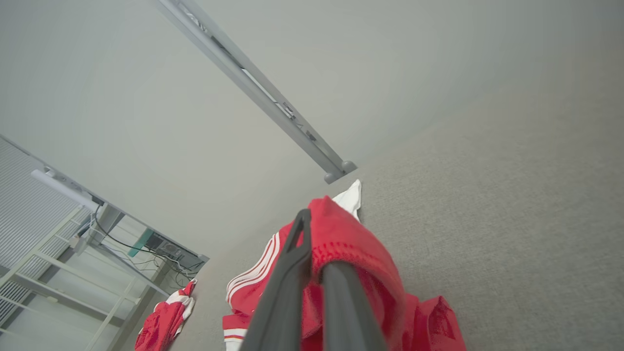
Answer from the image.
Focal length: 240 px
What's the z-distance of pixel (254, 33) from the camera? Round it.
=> 57 centimeters.
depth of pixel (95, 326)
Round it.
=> 220 centimeters.
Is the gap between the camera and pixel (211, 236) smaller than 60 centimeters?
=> No.
